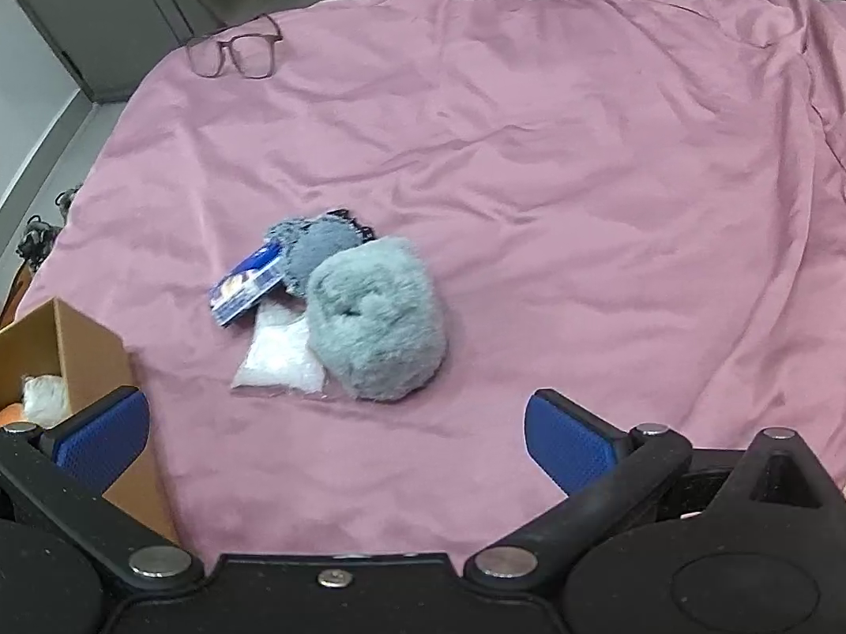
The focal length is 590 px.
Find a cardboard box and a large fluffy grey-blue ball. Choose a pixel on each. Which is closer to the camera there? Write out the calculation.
Cardboard box: pixel (91, 358), depth ≈ 38.7 cm
Large fluffy grey-blue ball: pixel (377, 329), depth ≈ 32.3 cm
Comparison: 32.3 < 38.7
Closer to the camera: large fluffy grey-blue ball
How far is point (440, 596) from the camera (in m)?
0.052
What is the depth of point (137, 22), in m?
1.410
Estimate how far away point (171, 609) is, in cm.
4.9
